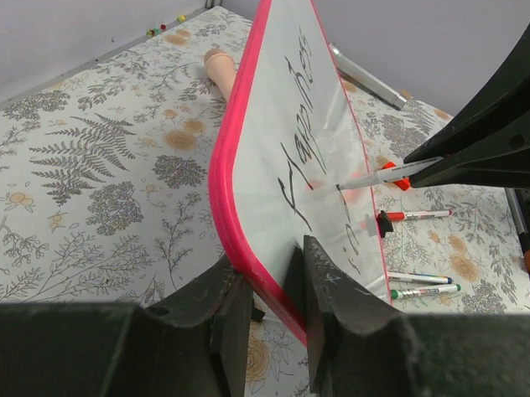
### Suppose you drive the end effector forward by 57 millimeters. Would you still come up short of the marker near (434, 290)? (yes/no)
Yes

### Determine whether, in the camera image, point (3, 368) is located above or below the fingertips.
Below

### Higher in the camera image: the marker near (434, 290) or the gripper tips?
The gripper tips

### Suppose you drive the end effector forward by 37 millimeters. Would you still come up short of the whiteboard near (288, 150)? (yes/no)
Yes

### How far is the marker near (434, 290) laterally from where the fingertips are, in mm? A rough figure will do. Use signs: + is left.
-182

